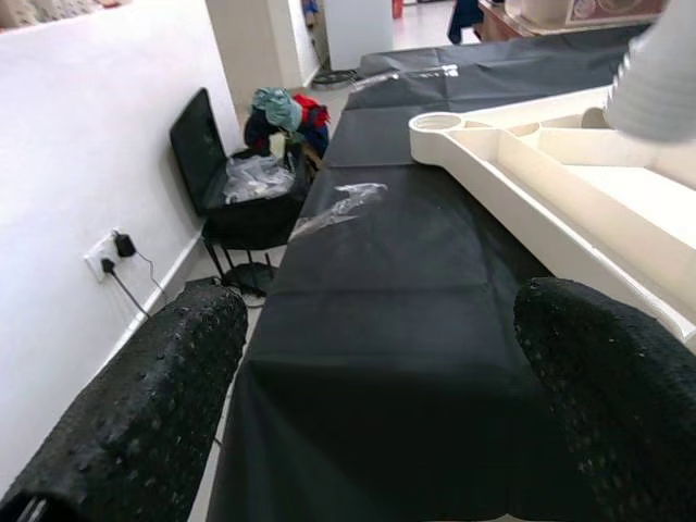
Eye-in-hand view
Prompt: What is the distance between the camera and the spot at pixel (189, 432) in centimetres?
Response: 6.8 centimetres.

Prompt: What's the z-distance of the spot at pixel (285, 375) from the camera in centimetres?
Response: Around 25.8 centimetres.

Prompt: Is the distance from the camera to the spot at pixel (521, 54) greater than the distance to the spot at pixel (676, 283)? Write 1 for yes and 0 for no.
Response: 1

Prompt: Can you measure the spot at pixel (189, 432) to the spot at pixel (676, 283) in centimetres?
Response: 27.6 centimetres

